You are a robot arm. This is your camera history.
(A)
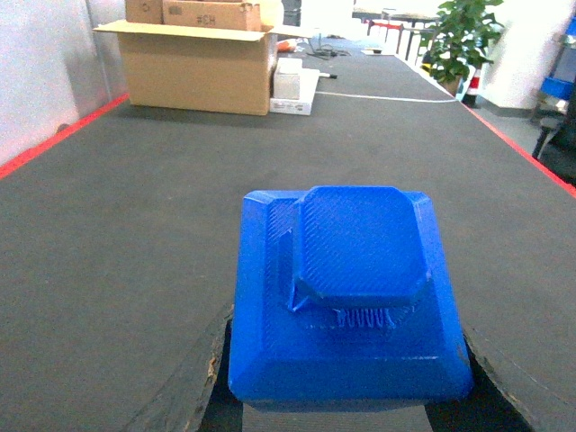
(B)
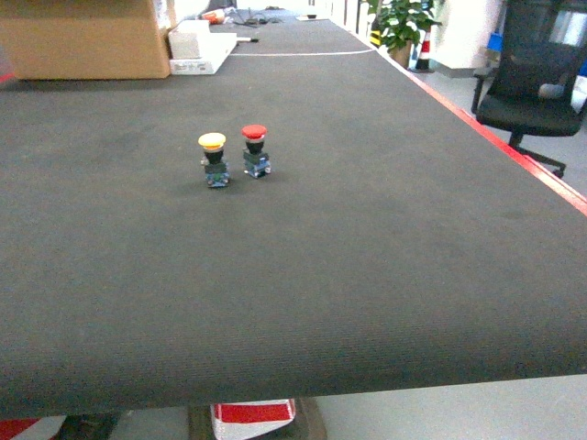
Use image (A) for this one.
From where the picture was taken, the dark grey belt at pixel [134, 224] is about 64 cm away.
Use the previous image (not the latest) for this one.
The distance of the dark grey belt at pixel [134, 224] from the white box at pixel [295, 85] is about 75 cm.
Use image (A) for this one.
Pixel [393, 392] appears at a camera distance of 7 cm.
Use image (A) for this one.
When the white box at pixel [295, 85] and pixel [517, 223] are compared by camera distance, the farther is the white box at pixel [295, 85].
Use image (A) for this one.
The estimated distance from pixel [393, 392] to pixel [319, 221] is 4 cm.
